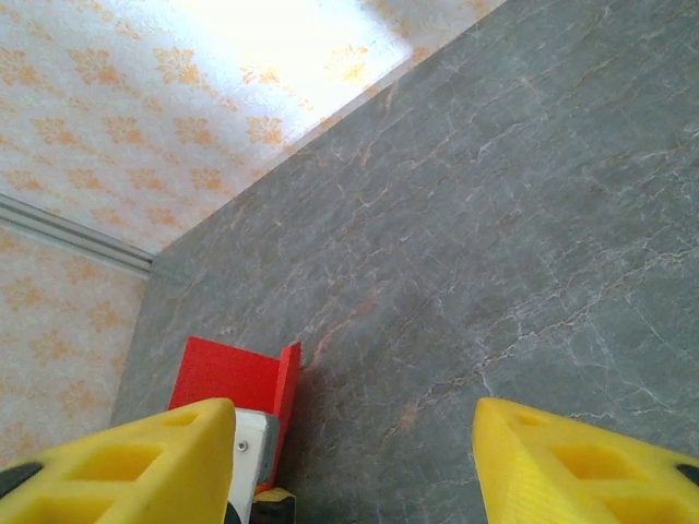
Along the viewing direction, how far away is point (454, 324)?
Around 293 millimeters
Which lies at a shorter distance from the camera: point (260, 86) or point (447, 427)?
Point (447, 427)
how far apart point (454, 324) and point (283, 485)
Around 195 millimeters
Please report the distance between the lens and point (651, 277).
Around 223 millimeters
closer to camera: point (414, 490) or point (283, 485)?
Point (414, 490)
